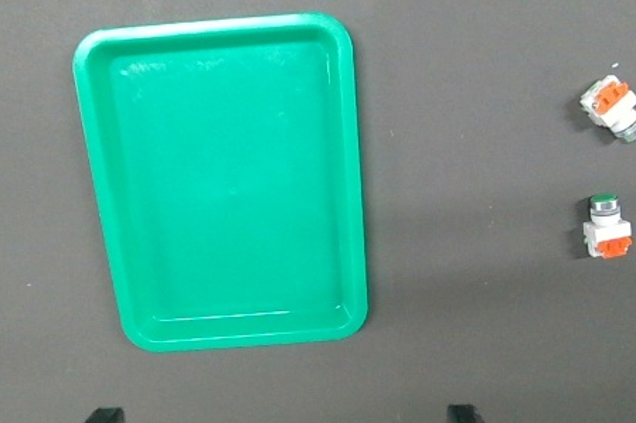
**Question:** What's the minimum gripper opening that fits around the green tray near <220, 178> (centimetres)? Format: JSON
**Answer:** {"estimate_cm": 26.6}

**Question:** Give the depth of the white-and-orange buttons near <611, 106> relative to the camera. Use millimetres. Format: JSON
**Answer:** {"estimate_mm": 528}

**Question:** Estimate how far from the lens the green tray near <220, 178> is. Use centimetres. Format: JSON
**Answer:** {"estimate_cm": 57.2}

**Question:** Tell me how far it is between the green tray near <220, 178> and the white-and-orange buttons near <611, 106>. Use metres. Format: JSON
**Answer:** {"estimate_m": 0.394}

